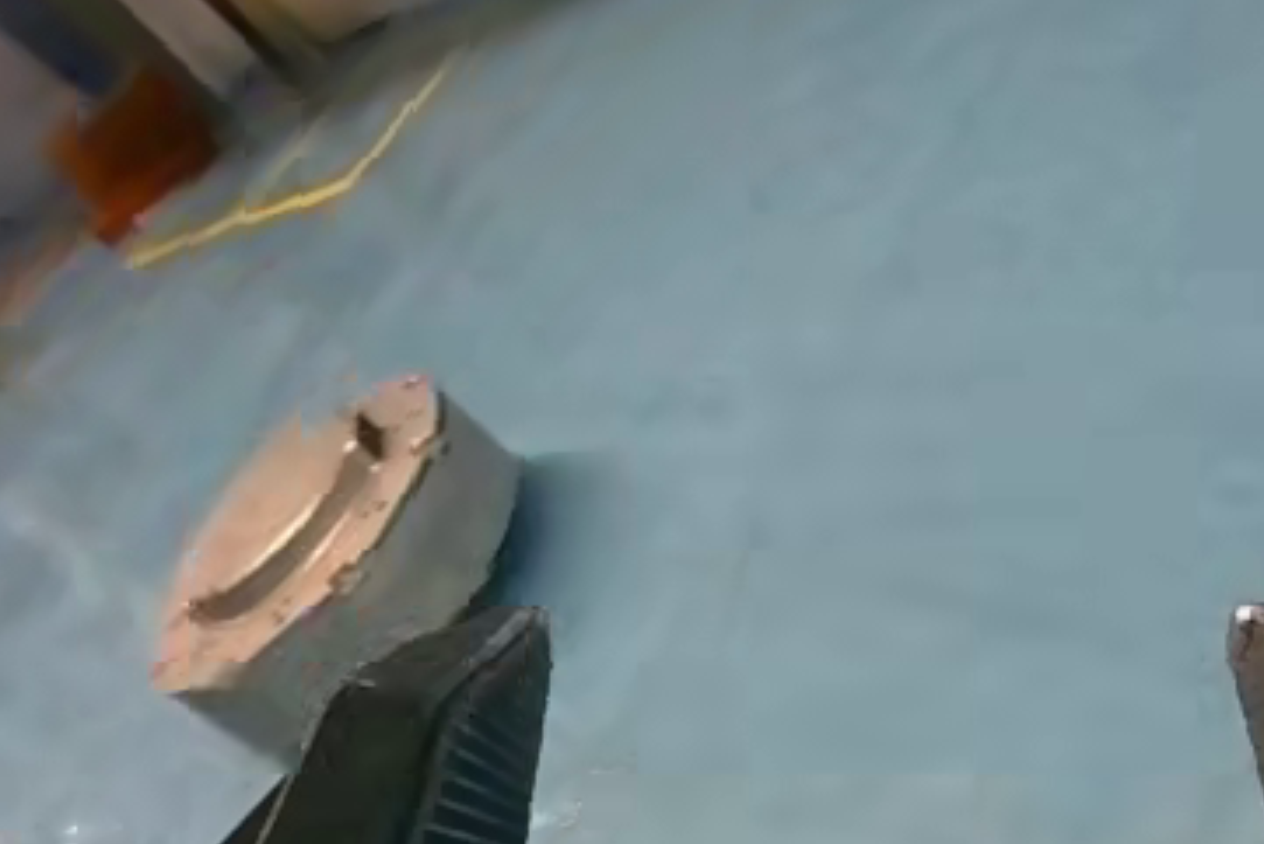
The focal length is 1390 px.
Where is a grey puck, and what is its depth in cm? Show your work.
Location: (334, 565)
Edge pixels: (185, 703), (470, 418)
Apparent span = sqrt((470 - 185)^2 + (703 - 418)^2) = 403 px
Actual span ≈ 9.5 cm
Distance from the camera = focal length * actual span / apparent span = 1390 * 9.5 / 403 = 32.8 cm
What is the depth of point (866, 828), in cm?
21.8
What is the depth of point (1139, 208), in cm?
28.6
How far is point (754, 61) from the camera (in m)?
0.457
